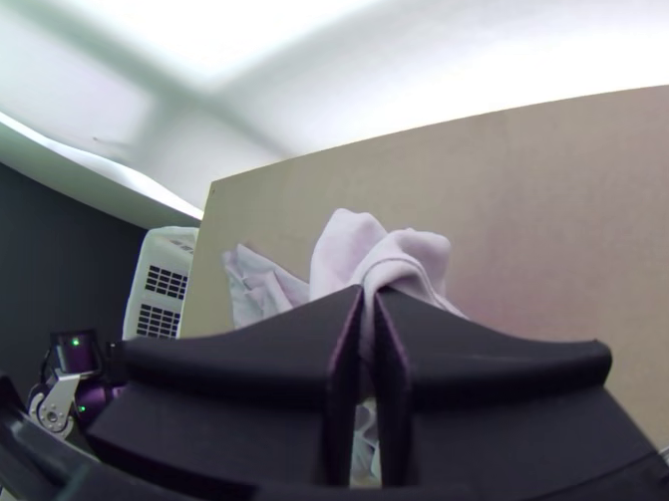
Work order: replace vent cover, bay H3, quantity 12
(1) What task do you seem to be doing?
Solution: Picking up or handling fabric, perhaps to fold it
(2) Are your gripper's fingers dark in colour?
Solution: Yes, they're black.
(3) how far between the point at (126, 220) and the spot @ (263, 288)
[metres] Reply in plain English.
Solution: Measured point to point, the point at (126, 220) and the spot @ (263, 288) are 1.276m apart.
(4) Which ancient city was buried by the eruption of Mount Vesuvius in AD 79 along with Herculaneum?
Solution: Pompeii was buried by that eruption.
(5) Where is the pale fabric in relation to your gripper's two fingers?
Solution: Pinched between them
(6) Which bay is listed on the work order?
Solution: H3
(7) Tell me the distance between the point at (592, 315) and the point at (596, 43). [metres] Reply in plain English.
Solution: Between the point at (592, 315) and the point at (596, 43), the distance is 0.326m.
